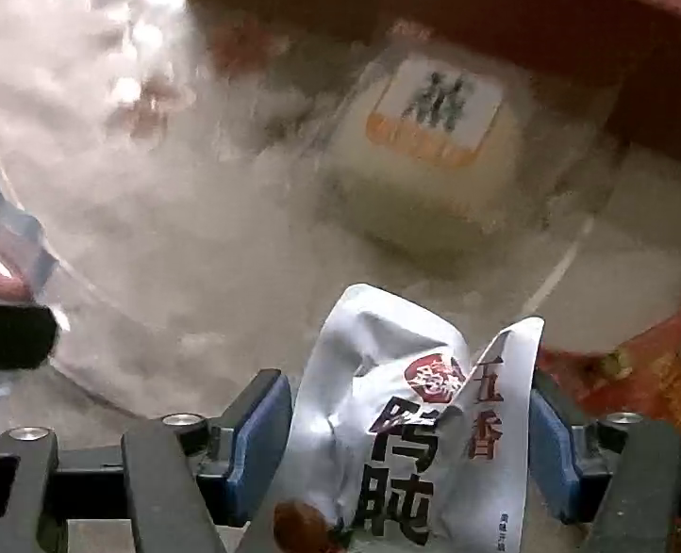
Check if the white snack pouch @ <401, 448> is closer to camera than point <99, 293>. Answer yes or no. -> Yes.
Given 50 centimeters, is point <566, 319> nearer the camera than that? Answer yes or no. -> Yes.
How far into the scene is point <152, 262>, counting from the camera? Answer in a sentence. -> From the viewpoint of this photo, point <152, 262> is 23.7 centimeters away.
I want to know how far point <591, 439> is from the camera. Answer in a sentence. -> Point <591, 439> appears at a camera distance of 9.7 centimeters.
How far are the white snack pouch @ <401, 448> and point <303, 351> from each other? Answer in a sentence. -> Taking depth into account, the white snack pouch @ <401, 448> and point <303, 351> are 9.3 centimeters apart.
